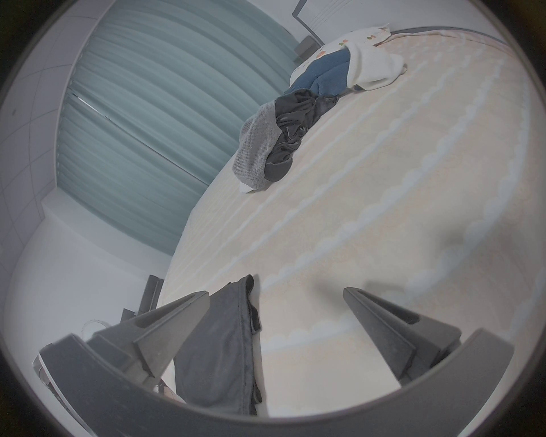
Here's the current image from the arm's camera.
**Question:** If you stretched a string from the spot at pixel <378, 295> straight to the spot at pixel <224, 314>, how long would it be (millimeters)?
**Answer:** 203 millimeters

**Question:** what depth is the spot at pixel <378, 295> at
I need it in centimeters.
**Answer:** 9.1 centimeters

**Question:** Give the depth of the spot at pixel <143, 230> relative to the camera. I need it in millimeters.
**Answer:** 1786 millimeters

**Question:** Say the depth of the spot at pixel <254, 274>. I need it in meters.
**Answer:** 0.213 meters

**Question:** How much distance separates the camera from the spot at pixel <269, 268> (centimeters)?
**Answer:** 19.7 centimeters

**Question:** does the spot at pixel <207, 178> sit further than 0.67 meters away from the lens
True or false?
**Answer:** True

